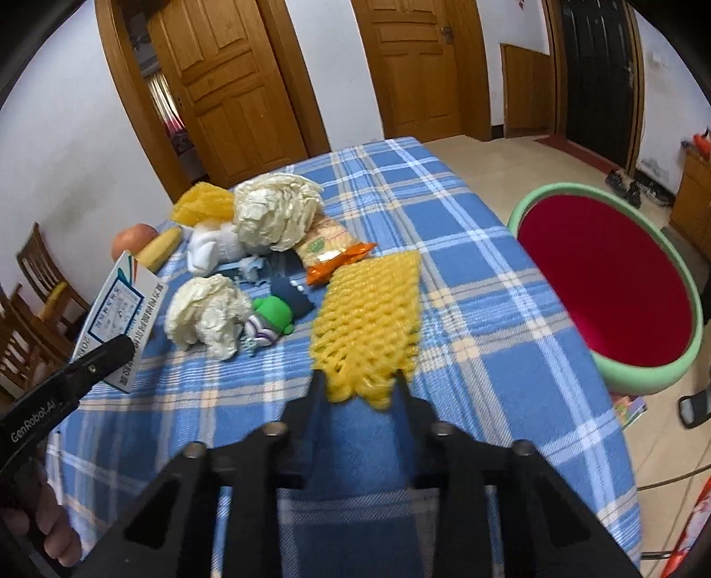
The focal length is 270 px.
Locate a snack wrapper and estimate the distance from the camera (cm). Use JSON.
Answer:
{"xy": [331, 240], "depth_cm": 17.8}

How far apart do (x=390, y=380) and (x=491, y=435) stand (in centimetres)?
5.4

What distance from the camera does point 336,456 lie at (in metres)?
0.112

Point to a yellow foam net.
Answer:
[369,320]

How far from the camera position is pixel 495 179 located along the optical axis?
1281 millimetres

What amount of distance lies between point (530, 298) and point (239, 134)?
1939mm

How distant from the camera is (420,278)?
16.8cm

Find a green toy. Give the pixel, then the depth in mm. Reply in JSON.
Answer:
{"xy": [271, 318], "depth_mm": 155}

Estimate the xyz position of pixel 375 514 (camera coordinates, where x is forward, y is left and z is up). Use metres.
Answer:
(0.092, -0.008, -0.087)

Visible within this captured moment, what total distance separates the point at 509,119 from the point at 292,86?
173.7cm

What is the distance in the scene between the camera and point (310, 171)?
1.068 feet

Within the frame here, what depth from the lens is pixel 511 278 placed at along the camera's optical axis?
5.95 inches

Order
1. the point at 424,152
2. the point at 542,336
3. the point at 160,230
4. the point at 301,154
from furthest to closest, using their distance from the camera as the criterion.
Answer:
the point at 301,154 → the point at 160,230 → the point at 424,152 → the point at 542,336

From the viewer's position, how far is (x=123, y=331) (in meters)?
0.135

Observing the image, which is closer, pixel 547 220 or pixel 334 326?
pixel 334 326

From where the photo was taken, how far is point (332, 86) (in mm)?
1135

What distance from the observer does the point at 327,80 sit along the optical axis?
109.9cm

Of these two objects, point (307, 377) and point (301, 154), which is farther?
point (301, 154)

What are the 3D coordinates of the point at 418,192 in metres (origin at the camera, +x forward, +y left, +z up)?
(0.234, -0.058, 0.109)

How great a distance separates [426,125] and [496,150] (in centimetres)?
56.1
